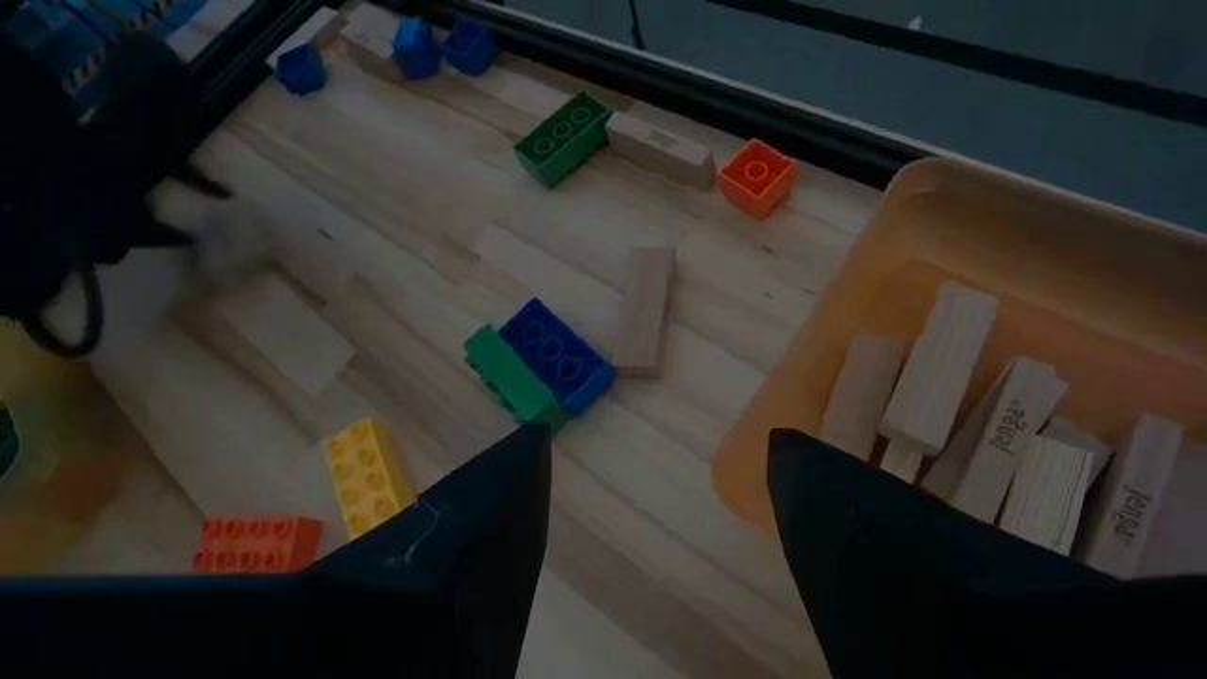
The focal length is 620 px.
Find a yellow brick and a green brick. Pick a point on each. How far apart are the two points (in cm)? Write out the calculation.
Yellow brick: at (374, 491), depth ~ 32.8 cm
Green brick: at (568, 138), depth ~ 40.2 cm
Difference in the image plane ~ 23.6 cm
Depth difference = 40.2 - 32.8 = 7.4 cm
Straight-line distance = sqrt(difference in the image plane**2 + depth difference**2) = sqrt(23.6**2 + 7.4**2) = 24.7 cm
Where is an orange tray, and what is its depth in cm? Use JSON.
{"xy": [1091, 270], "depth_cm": 27.8}
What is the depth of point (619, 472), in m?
0.32
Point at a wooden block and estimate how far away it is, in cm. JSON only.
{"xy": [925, 404], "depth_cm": 25.6}
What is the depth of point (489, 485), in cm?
7.9
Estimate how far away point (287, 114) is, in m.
0.53
